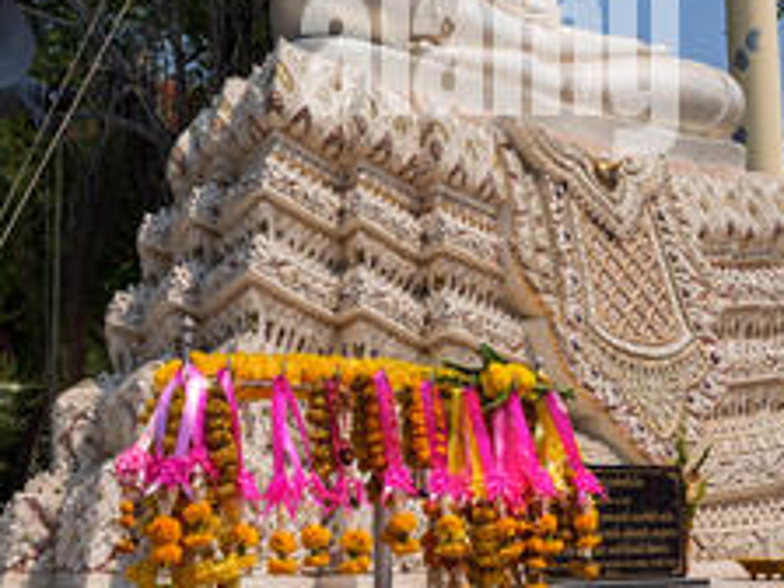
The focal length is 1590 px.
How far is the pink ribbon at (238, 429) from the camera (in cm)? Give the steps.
Edges: (223, 370), (253, 506)
Actual size ≈ 26.2 cm
Size in the image = sqrt((253 - 223)^2 + (506 - 370)^2) = 139 px
Depth = focal length * actual size / size in the image = 1590 * 26.2 / 139 = 299.7 cm
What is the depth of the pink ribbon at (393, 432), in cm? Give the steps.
Edges: (376, 371), (400, 495)
Actual size ≈ 24.4 cm
Size in the image = sqrt((400 - 376)^2 + (495 - 371)^2) = 126 px
Depth = focal length * actual size / size in the image = 1590 * 24.4 / 126 = 307.9 cm
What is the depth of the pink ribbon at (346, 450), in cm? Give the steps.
Edges: (339, 377), (348, 506)
Actual size ≈ 25.4 cm
Size in the image = sqrt((348 - 339)^2 + (506 - 377)^2) = 129 px
Depth = focal length * actual size / size in the image = 1590 * 25.4 / 129 = 313.1 cm
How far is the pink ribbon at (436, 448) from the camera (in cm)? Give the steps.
Edges: (431, 382), (441, 500)
Actual size ≈ 23.6 cm
Size in the image = sqrt((441 - 431)^2 + (500 - 382)^2) = 118 px
Depth = focal length * actual size / size in the image = 1590 * 23.6 / 118 = 318.0 cm
